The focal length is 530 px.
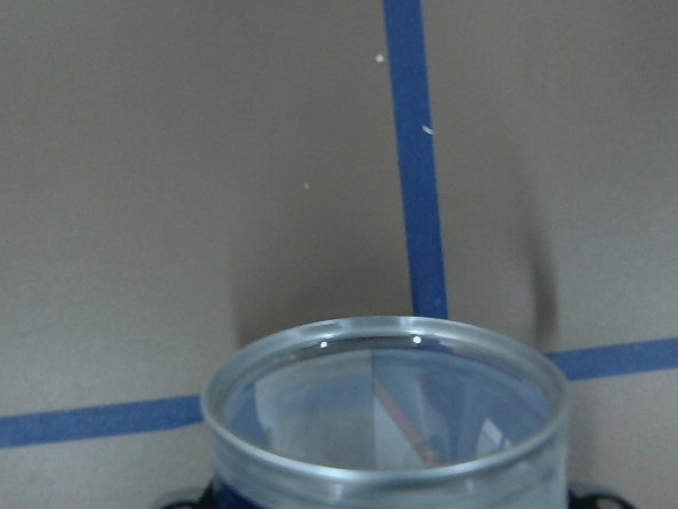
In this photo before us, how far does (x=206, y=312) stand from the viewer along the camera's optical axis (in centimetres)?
16.5

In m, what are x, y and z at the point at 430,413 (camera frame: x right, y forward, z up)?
(0.028, 0.162, -0.048)

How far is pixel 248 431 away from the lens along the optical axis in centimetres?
15.3

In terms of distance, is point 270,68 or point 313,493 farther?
point 270,68

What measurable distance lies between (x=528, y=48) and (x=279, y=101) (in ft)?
0.247

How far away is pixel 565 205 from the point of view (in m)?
0.165

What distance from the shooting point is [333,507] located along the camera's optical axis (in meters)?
0.115

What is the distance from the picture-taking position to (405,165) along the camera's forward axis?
0.160 meters

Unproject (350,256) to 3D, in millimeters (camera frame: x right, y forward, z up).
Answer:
(4, 164, -1)

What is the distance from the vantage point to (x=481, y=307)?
169mm

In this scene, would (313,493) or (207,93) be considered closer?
(313,493)

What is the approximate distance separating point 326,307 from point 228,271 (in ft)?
0.106

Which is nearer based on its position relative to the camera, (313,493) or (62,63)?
(313,493)

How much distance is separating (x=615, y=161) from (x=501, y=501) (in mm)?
106

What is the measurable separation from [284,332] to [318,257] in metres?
0.025

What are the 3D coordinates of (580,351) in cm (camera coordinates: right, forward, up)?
(7.8, 17.2, -3.1)

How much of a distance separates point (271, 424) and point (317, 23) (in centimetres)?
11.7

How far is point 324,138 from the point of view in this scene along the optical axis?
0.518 feet

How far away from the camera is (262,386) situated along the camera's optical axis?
6.23 inches

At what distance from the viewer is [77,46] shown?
6.00 inches
